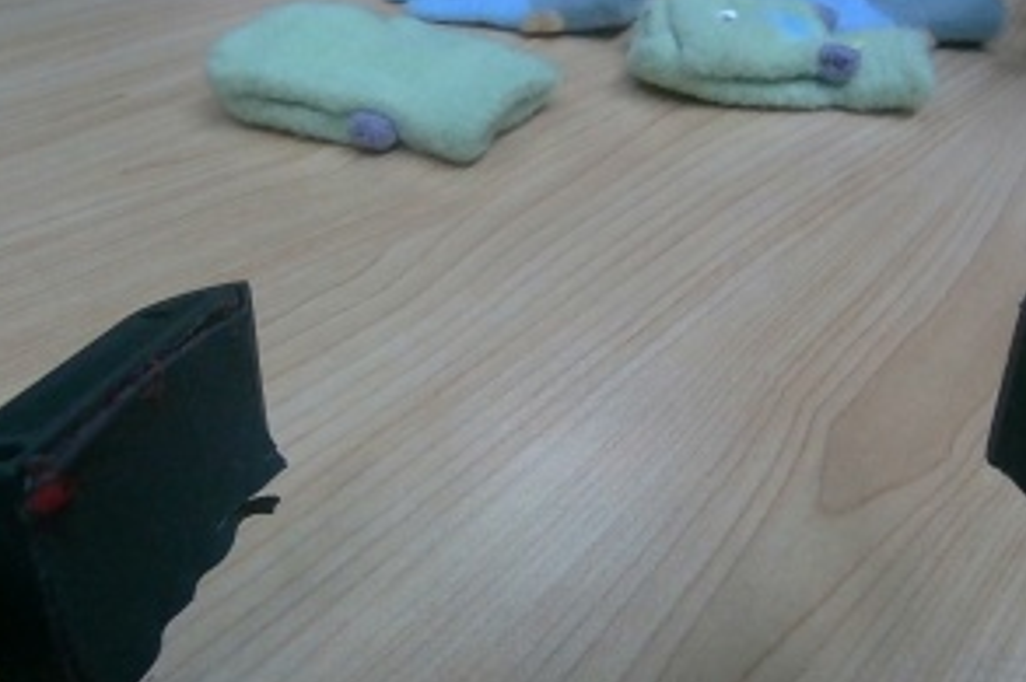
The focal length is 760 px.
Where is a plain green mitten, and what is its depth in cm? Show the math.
Pixel: (348, 75)
Edge pixels: (214, 47), (530, 113)
Apparent size = √((530 - 214)² + (113 - 47)²) = 323 px
Real size ≈ 11.1 cm
Distance = focal length × real size / apparent size = 760 × 11.1 / 323 = 26.1 cm
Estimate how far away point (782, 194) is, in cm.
24.1
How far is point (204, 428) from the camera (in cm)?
7.6
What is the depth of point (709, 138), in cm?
26.8
